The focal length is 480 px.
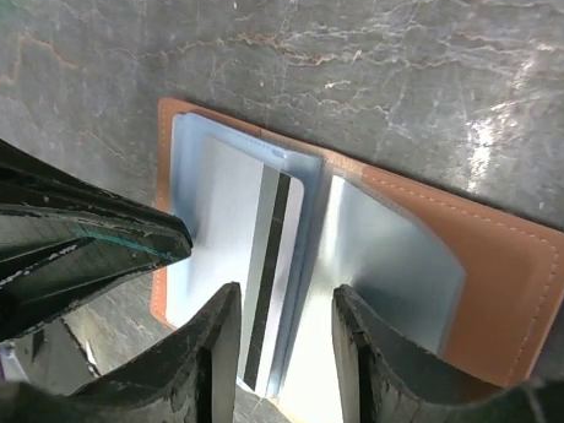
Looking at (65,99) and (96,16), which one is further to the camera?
(65,99)

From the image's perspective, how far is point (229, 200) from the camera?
0.172 meters

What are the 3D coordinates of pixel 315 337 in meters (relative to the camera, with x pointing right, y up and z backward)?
(0.011, -0.041, -0.155)

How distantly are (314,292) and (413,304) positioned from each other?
3.5 cm

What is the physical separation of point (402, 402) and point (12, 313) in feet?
0.536

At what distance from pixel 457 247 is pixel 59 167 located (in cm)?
25.8

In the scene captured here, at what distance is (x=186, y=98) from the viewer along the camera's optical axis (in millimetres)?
197

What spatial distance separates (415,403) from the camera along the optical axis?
59mm

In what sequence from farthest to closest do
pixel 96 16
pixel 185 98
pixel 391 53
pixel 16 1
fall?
pixel 16 1 → pixel 96 16 → pixel 185 98 → pixel 391 53

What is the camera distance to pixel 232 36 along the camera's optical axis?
0.172 meters

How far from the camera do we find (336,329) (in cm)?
12.7

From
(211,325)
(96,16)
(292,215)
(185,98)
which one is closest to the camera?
(211,325)

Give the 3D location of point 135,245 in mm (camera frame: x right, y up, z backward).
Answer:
(-53, -13, -175)

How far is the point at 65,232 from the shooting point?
166 mm

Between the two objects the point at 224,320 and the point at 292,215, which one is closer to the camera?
the point at 224,320

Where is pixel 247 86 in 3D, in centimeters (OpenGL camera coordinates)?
(-1.2, 4.4, -17.1)

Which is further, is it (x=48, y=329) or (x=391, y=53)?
(x=48, y=329)

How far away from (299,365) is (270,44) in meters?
0.108

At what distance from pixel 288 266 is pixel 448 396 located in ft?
0.311

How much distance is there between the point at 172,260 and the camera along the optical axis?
0.603 feet

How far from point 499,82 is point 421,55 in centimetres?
2.2

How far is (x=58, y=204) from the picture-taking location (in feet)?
0.531

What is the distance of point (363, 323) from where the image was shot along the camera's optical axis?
0.107 m
